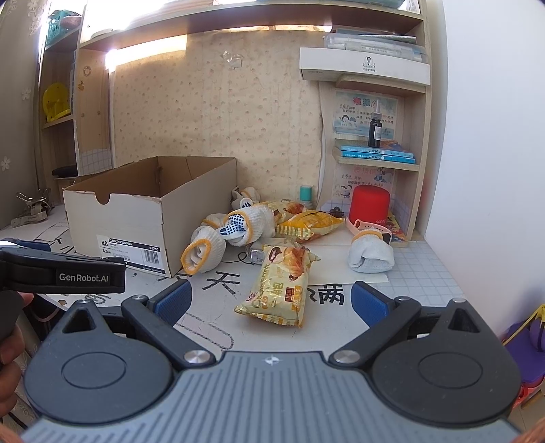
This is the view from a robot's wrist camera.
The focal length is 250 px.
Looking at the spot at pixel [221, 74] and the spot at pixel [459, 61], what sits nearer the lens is the spot at pixel [459, 61].
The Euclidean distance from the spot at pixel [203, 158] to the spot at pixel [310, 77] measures 30.7 cm.
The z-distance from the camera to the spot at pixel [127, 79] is 52.9 cm.
